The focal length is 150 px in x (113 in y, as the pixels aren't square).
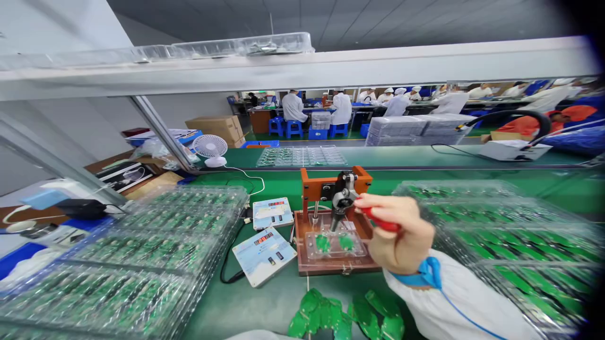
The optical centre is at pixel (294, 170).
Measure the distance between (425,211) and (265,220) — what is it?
1.498 ft

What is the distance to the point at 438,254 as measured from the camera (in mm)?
199

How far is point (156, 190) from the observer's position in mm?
544

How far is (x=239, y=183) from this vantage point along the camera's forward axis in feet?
2.93

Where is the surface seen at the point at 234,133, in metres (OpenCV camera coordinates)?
(-0.847, -0.689, 2.095)

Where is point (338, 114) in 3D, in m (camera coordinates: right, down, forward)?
(0.947, -1.598, 3.188)

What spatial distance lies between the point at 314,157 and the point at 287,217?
55.2 centimetres

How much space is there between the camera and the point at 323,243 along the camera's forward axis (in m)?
0.34

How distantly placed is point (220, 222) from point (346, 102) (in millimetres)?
3575

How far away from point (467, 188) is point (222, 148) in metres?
1.04

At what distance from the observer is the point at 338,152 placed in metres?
0.95

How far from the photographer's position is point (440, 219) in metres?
0.39

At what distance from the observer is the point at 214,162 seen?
0.86 meters

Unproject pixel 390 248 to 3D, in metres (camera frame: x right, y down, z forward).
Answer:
(0.096, 0.104, 0.147)

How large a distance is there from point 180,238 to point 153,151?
71.0cm

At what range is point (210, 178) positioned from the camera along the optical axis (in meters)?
0.85

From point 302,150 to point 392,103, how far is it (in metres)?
3.61

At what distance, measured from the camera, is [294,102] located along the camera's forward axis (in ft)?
9.83
